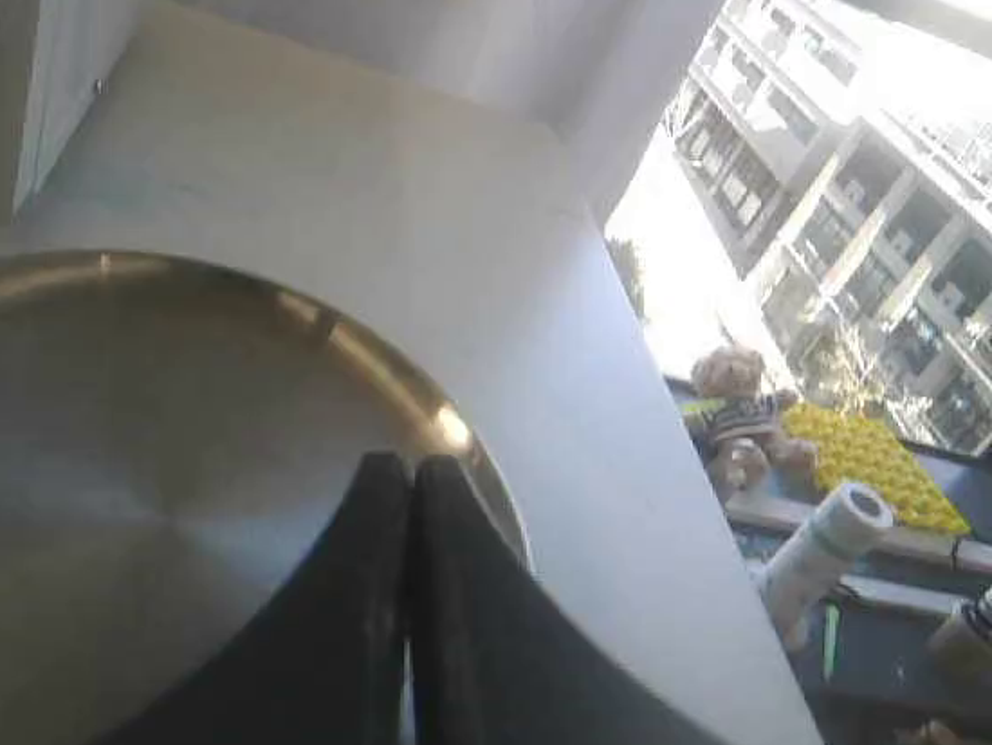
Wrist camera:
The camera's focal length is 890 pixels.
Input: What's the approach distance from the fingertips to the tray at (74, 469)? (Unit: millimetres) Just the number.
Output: 172
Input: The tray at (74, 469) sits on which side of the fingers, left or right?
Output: left
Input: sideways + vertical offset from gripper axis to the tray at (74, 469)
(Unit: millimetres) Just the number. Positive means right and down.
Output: -116, 97
